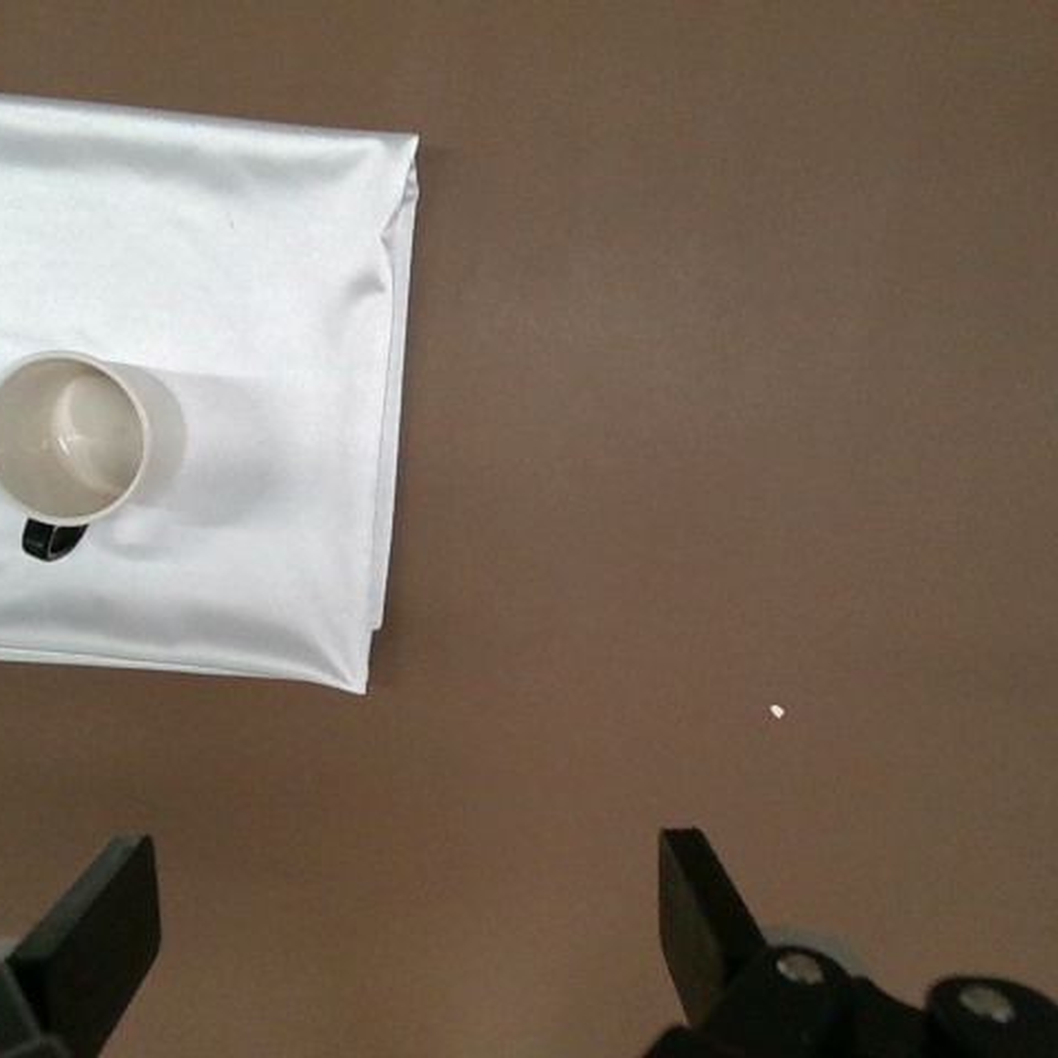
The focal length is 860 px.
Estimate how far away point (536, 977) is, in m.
0.61
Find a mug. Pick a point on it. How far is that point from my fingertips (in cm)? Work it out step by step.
Where the fingertips would meet: at (411, 843), depth ≈ 16.4 cm
Mug: at (78, 430), depth ≈ 54.2 cm
Forward = object depth − fingertip depth = 54.2 − 16.4 = 37.8 cm
Right of the fingertips ≈ -23.8 cm
Down from the fingertips ≈ -12.5 cm
Total distance = √(forward² + right² + down²) = √(37.8² + (-23.8)² + (-12.5)²) = 46.4 cm
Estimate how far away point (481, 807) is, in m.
0.59
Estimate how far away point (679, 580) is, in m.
0.57
